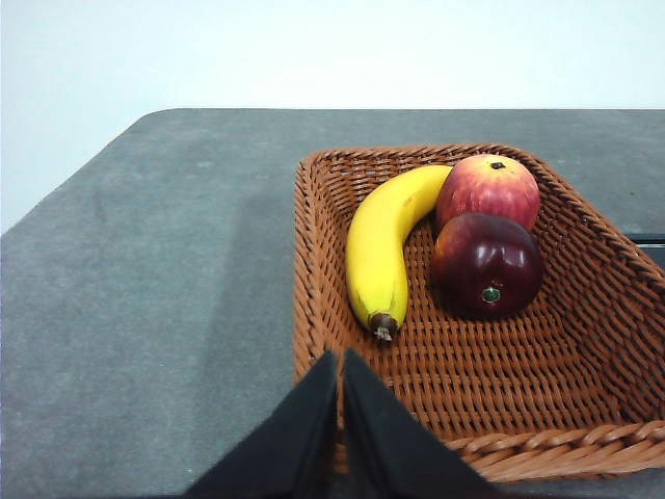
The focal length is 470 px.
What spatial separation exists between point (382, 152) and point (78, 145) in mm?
542

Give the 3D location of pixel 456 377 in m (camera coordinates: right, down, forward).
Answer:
(0.064, 0.070, 0.260)

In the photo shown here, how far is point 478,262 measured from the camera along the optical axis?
0.889ft

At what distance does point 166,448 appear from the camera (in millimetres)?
233

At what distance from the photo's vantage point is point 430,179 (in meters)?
0.366

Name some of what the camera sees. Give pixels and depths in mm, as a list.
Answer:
- dark purple fruit [486, 266]: 270 mm
- banana [379, 250]: 293 mm
- wicker basket [582, 312]: 283 mm
- red-orange apple [489, 188]: 316 mm

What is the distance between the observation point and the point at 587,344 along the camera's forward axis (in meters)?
0.272

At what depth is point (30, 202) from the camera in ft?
2.462

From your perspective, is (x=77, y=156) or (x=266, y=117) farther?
(x=77, y=156)

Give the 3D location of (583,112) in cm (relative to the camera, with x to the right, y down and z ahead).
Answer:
(35.2, -19.9, 68.8)

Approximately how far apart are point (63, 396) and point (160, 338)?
0.195 feet

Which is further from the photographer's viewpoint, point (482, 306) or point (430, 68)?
point (430, 68)

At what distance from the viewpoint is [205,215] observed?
43.1 cm

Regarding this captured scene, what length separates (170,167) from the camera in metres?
0.520

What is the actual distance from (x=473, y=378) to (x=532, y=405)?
0.104 feet

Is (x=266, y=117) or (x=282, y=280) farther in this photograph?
(x=266, y=117)

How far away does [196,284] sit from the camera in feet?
1.132

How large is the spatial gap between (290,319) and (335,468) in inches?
6.13
